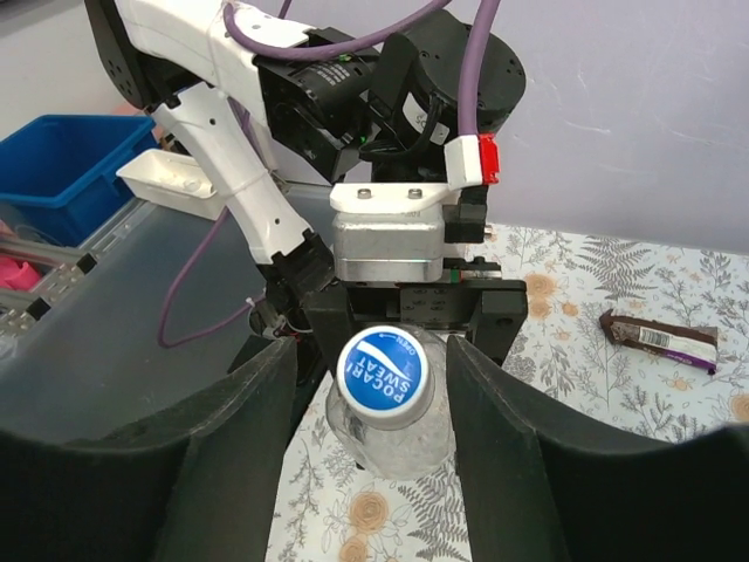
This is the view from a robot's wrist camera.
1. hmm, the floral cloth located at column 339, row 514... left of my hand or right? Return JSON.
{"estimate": "left"}
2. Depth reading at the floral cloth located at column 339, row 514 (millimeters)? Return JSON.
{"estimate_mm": 463}
